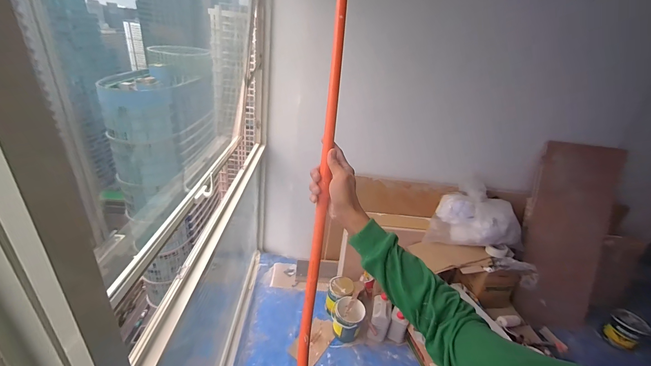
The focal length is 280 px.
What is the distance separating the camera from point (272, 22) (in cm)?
156.1

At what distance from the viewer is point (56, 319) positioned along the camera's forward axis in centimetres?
30.6

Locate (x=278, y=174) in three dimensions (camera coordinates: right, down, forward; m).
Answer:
(-0.339, -0.063, 2.019)

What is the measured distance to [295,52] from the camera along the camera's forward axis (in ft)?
5.556

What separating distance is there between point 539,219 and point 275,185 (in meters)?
1.945

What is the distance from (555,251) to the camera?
208.7 centimetres

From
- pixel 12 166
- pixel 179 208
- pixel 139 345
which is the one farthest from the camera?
pixel 179 208

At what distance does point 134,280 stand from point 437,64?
96.65 inches

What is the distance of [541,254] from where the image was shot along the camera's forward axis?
83.86 inches

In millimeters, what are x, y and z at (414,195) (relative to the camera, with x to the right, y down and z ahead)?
(595, 86, 1885)

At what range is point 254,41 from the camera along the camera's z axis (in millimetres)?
1561

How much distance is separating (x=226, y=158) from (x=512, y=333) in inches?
74.83

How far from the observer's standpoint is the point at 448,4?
2080mm

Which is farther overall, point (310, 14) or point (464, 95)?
point (464, 95)

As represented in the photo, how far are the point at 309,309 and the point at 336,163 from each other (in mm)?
263

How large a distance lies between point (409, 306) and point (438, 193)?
61.84 inches

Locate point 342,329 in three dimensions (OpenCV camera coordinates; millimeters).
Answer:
(99, 874, 1678)

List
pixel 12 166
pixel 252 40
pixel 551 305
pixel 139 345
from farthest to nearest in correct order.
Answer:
1. pixel 551 305
2. pixel 252 40
3. pixel 139 345
4. pixel 12 166

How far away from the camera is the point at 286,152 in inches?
77.53

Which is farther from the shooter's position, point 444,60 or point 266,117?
point 444,60

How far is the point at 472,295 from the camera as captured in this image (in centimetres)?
172.8

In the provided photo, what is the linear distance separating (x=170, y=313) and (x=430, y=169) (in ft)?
7.923

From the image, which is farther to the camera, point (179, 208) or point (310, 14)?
point (310, 14)
